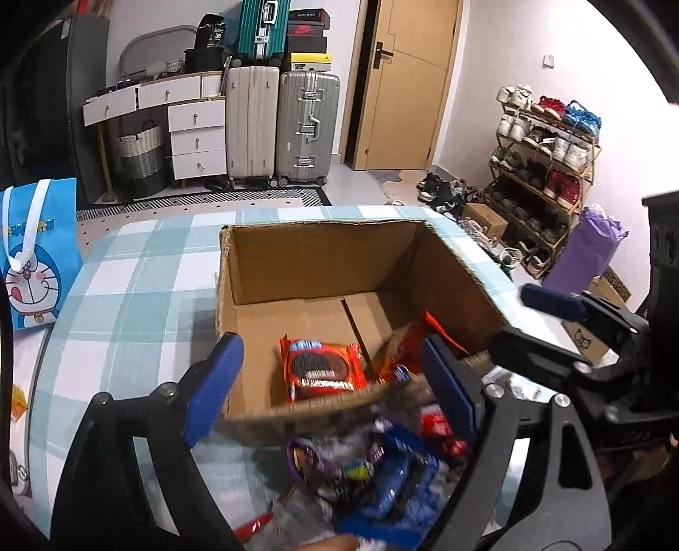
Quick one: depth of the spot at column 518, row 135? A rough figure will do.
5 feet
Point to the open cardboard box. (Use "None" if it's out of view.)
column 322, row 258
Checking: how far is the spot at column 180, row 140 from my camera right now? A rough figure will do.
4 feet
